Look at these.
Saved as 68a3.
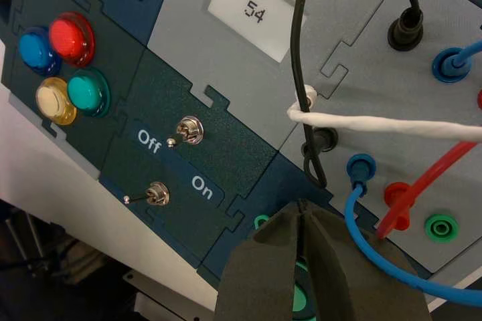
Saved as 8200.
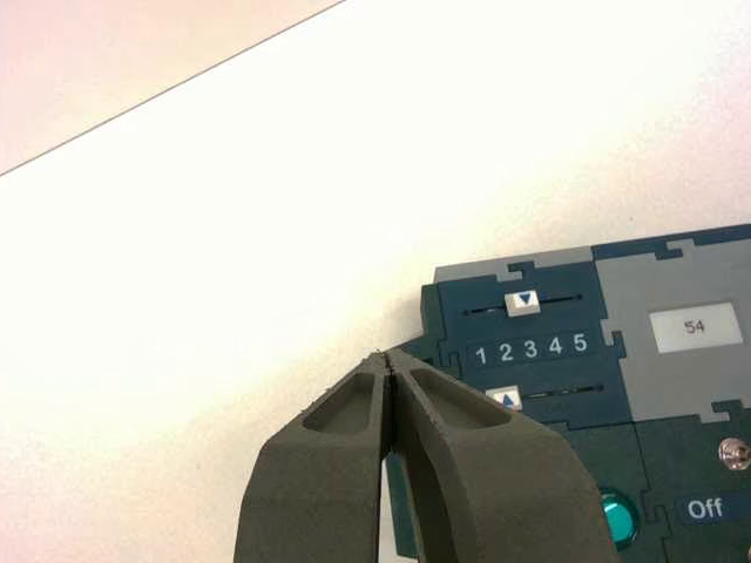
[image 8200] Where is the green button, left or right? right
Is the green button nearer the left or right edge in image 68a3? left
